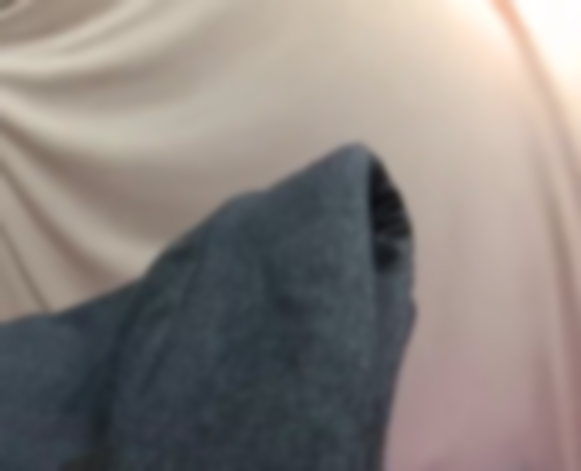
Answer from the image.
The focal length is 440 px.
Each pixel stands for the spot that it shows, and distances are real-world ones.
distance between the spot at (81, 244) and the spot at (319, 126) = 40.1 cm
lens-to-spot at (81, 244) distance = 63.0 cm
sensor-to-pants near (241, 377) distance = 8.2 cm
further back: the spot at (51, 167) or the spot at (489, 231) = the spot at (51, 167)
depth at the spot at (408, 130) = 51.5 cm
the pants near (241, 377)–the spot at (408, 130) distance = 48.6 cm
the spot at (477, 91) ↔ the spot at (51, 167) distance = 64.4 cm
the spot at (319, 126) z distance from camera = 53.8 cm
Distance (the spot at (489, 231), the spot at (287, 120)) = 28.1 cm
